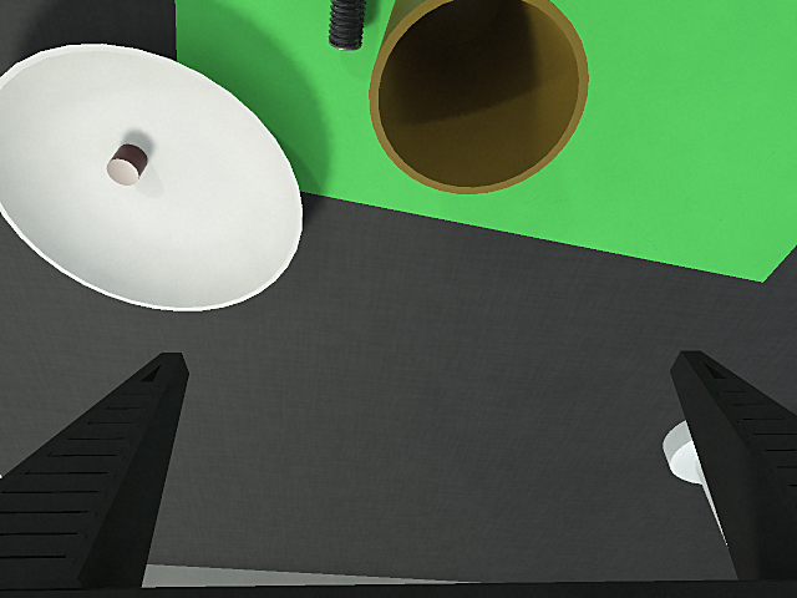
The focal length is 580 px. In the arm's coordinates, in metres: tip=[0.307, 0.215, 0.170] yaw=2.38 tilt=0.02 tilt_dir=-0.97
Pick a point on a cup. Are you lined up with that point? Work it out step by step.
Cup: at (477, 91)
Spot straight below the gripper: (415, 51)
Error right in the image: about 0.026 m
Error up in the image: about -0.008 m
Image right, in the arm's axes = (cos(yaw), sin(yaw)) = (cos(2.38), sin(2.38)) = (-0.724, 0.690)
Image up, in the arm's axes = (-sin(yaw), cos(yaw)) = (-0.690, -0.724)
Move = error right * image right + error up * image up = 0.026 * (-0.724, 0.690) + (-0.008) * (-0.690, -0.724) = (-0.013, 0.024) m
Goal = tip + move = (0.307, 0.215) + (-0.013, 0.024) = (0.294, 0.239) m
Distance to move = sqrt((-0.013)^2 + 0.024^2) = 0.027 m
Lined up (within 0.02 m)? 0.027 >= 0.02, so no
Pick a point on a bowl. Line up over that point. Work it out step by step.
Bowl: at (187, 193)
Spot straight below the gripper: (415, 51)
Error right in the image: about -0.127 m
Error up in the image: about -0.091 m
Image right, in the arm's axes = (cos(yaw), sin(yaw)) = (cos(2.38), sin(2.38)) = (-0.724, 0.690)
Image up, in the arm's axes = (-sin(yaw), cos(yaw)) = (-0.690, -0.724)
Move = error right * image right + error up * image up = -0.127 * (-0.724, 0.690) + (-0.091) * (-0.690, -0.724) = (0.155, -0.022) m
Goal = tip + move = (0.307, 0.215) + (0.155, -0.022) = (0.462, 0.193) m
Distance to move = sqrt(0.155^2 + (-0.022)^2) = 0.157 m
Lined up already (within 0.02 m)? 0.157 >= 0.02, so no
